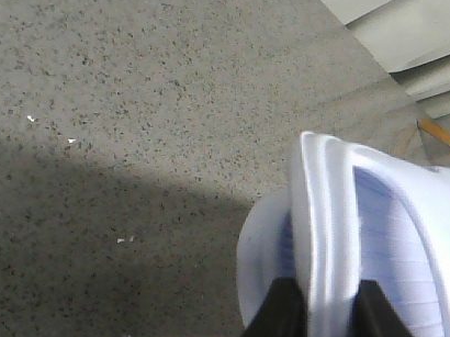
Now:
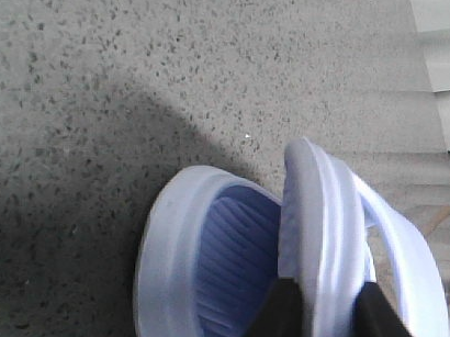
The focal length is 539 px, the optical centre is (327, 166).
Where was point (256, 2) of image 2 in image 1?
[38, 22]
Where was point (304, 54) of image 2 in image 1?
[126, 47]
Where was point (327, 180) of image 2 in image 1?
moved
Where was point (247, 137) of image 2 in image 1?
[73, 143]
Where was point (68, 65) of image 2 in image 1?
out of view
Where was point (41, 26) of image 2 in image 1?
out of view
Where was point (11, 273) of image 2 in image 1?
out of view
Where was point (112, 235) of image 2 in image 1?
out of view
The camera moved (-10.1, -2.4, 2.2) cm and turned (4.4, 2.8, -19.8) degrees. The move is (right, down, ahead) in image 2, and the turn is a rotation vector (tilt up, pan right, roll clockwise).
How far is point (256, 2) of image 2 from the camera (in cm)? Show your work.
In image 1: (38, 22)
Lens distortion: small
Without the rotation = (38, 22) rotated by (-4.4, -2.8, 19.8) degrees = (71, -31)
Shift in x = 71 - 256 = -185 px
Pixels from centre = 71 - 327 = -256 px
Depth = (focal length * move right - pixels from centre * move ahead) / shift = (539 * (-10.1) - (-256) * 2.2) / (-185) = (-5443.9 - (-563.2)) / (-185) = -4880.7 / (-185) = 26.4 cm
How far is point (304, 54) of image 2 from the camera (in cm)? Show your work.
In image 1: (126, 47)
Lens distortion: small
Without the rotation = (126, 47) rotated by (-4.4, -2.8, 19.8) degrees = (146, 22)
Shift in x = 146 - 304 = -158 px
Pixels from centre = 146 - 327 = -181 px
Depth = (focal length * move right - pixels from centre * move ahead) / shift = (539 * (-10.1) - (-181) * 2.2) / (-158) = (-5443.9 - (-398.2)) / (-158) = -5045.7 / (-158) = 31.9 cm
